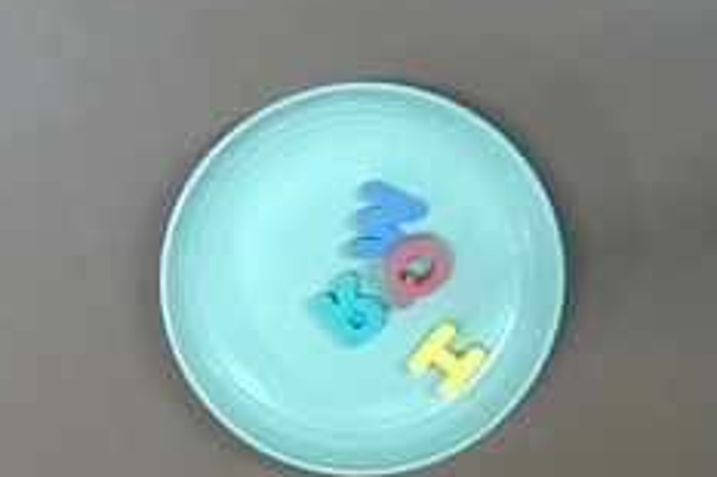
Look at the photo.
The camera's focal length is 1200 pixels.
Query: Quick check: the green plate at (253, 336) wider than 10 cm?
(A) Yes
(B) No
Result: (A)
Query: Distance of the green plate at (253, 336) from the lens?
(A) 62.3 cm
(B) 11.2 cm
(C) 19.8 cm
(D) 35.2 cm
Result: (A)
